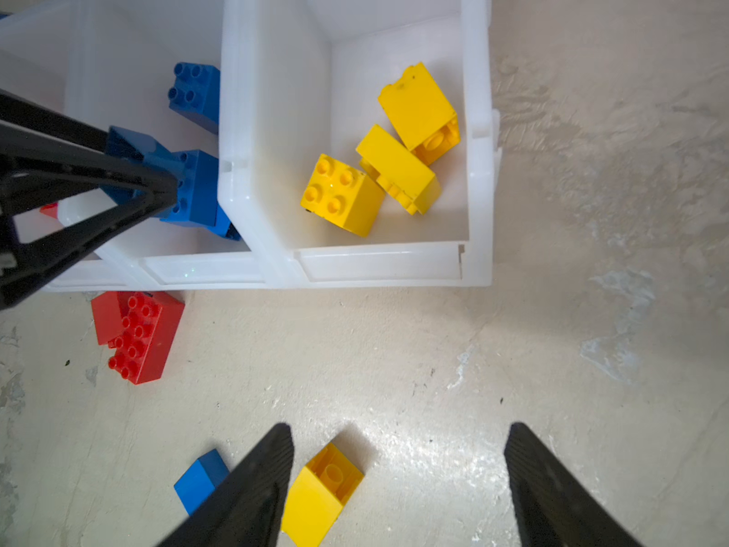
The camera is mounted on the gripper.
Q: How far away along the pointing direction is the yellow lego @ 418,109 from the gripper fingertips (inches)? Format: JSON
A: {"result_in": 5.2}
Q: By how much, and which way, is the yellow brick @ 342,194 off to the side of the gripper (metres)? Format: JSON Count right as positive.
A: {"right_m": -0.030}
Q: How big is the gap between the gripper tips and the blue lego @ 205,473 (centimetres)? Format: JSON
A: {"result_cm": 20.8}
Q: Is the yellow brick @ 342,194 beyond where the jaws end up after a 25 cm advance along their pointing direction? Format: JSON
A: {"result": false}
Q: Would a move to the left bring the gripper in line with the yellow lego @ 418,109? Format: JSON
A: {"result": false}
